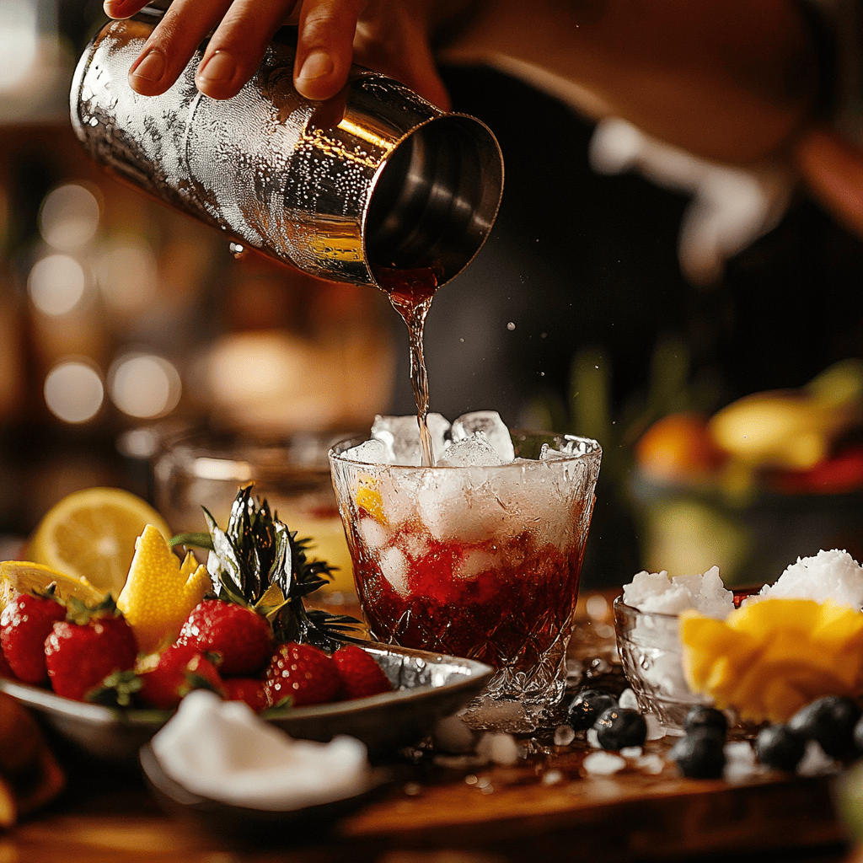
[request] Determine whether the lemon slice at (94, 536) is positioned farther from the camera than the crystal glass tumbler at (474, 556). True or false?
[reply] true
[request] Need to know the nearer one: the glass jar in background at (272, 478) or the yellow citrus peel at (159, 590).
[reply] The yellow citrus peel.
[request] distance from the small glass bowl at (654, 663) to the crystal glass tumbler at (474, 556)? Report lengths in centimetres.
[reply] It's about 6.6 centimetres.
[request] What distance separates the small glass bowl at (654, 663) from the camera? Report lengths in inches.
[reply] It's about 19.8 inches away.
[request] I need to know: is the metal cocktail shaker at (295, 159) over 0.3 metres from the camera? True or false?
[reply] true
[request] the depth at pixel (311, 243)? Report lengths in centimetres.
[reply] The camera is 55.0 centimetres from pixel (311, 243).
